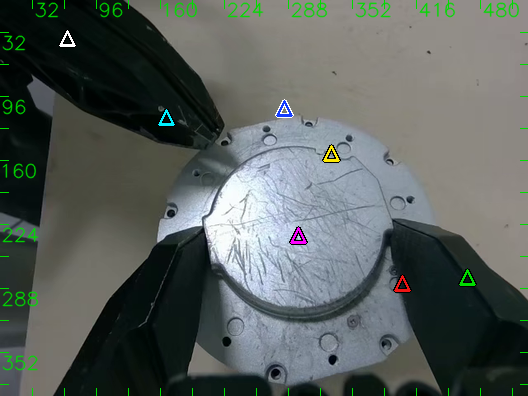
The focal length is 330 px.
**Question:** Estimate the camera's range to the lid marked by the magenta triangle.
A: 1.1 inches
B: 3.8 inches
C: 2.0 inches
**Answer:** B

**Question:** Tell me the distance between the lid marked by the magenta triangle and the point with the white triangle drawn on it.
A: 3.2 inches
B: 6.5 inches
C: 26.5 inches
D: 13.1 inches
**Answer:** A

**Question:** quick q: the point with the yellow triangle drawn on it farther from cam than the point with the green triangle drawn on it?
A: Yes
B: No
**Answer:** A

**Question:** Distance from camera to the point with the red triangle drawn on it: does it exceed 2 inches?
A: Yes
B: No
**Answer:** A

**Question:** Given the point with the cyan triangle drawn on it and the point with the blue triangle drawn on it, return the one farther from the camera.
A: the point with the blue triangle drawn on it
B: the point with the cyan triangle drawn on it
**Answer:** A

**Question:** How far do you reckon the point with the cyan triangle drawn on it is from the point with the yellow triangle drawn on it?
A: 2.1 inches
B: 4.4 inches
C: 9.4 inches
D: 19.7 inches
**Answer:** A

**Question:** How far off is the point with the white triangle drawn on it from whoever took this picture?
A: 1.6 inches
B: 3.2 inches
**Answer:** B

